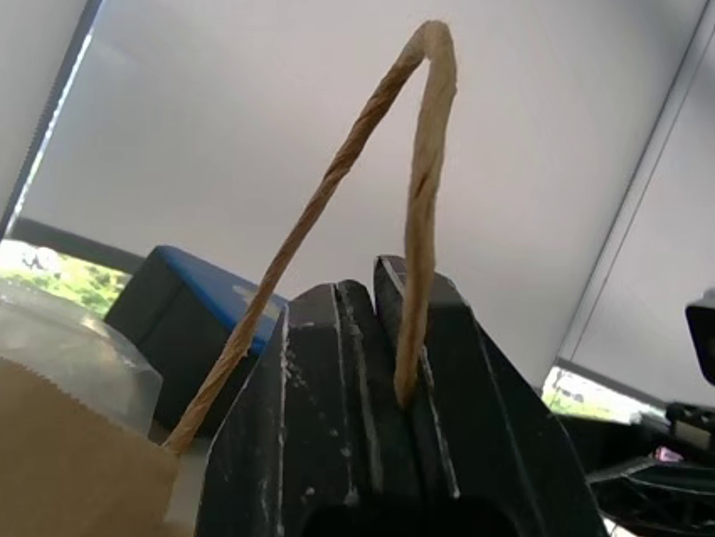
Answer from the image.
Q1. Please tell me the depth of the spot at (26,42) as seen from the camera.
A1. Roughly 0.699 meters.

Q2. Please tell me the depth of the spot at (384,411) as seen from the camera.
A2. Roughly 0.064 meters.

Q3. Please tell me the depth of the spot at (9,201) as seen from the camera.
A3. Roughly 0.747 meters.

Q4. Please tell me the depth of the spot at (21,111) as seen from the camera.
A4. Roughly 0.722 meters.

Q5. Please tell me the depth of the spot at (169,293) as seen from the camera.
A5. Roughly 0.624 meters.

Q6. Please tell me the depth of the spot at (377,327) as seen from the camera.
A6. Roughly 0.076 meters.

